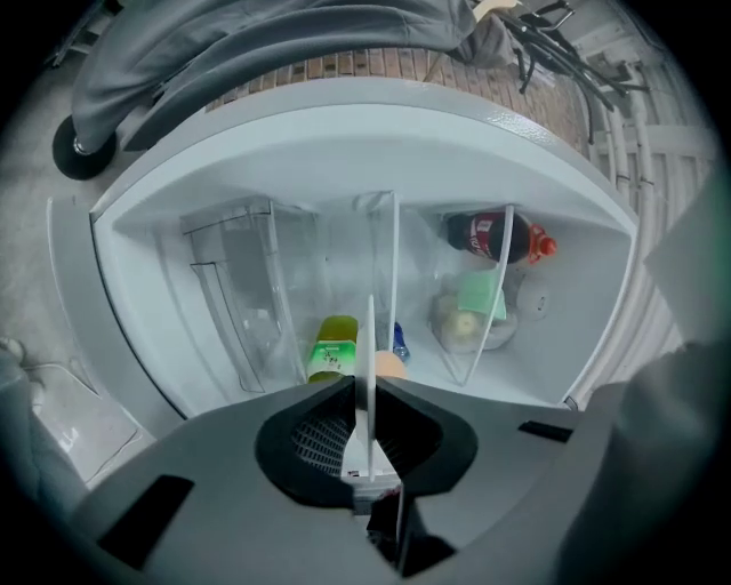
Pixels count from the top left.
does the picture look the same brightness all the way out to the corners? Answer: no, the corners fade to black around the round wide-angle view.
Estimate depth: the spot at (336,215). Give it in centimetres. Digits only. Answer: 45.4
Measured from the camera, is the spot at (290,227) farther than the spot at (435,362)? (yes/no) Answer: no
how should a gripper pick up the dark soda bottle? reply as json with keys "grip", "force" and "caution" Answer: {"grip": "around the middle of the body", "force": "firm but gentle", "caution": "avoid shaking it and don't bump the divider"}
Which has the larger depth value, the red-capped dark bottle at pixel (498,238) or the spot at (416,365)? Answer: spot at (416,365)
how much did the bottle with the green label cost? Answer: can't tell from the photo
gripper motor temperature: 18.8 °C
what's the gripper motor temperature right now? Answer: the gripper motor is at 18.8 °C.
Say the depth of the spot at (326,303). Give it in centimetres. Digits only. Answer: 55.2
